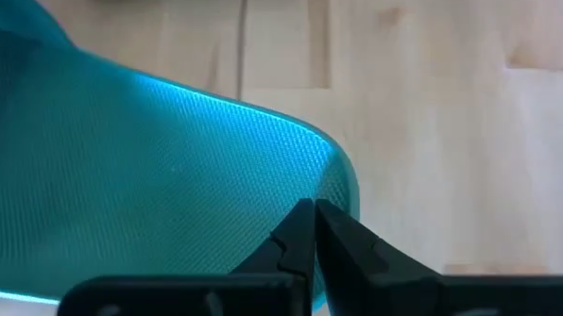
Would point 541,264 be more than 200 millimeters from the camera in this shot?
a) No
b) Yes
a
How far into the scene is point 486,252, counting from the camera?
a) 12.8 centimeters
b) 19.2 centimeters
a
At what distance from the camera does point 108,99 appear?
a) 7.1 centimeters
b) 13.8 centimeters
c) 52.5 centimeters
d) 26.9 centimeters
b
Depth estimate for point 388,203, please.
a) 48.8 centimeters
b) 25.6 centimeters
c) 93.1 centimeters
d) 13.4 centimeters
d
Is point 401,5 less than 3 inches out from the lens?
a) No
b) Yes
a
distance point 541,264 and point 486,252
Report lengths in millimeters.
23 millimeters
